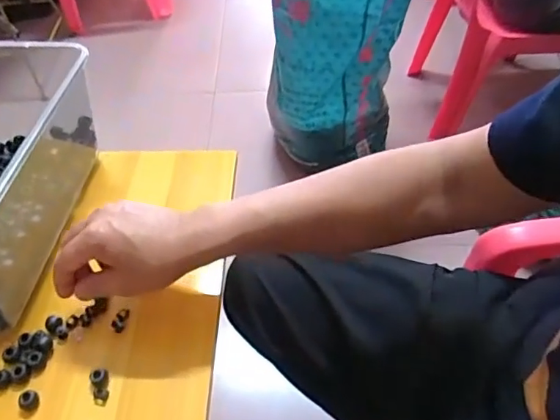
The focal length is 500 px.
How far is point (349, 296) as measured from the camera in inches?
22.10

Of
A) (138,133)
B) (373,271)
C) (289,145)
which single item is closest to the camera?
(373,271)

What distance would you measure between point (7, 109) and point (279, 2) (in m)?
1.089

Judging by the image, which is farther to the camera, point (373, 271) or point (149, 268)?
point (373, 271)

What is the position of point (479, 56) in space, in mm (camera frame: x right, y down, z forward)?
(466, -364, 1160)

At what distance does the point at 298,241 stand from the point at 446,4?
43.71 inches

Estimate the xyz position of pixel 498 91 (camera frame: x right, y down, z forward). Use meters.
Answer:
(0.680, -0.371, 1.548)

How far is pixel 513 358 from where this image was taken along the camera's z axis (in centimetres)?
49.9

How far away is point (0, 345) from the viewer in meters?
0.449

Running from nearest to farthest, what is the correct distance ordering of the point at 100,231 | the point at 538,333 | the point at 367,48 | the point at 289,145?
the point at 100,231 < the point at 538,333 < the point at 367,48 < the point at 289,145

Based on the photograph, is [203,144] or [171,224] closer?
[171,224]

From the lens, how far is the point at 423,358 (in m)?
0.532

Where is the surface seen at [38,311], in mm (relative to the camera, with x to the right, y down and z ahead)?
(-227, 94, 465)

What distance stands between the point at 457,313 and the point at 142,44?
164.4cm

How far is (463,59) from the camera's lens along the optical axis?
117.5 cm

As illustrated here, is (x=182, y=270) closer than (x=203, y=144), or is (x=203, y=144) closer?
(x=182, y=270)

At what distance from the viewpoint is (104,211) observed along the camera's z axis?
1.338ft

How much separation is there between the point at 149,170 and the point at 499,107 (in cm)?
131.5

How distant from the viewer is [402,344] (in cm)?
54.2

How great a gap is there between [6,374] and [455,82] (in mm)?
1133

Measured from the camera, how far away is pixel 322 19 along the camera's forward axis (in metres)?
0.881

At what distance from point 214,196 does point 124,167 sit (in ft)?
0.385

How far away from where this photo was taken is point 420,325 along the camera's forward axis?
1.780 feet
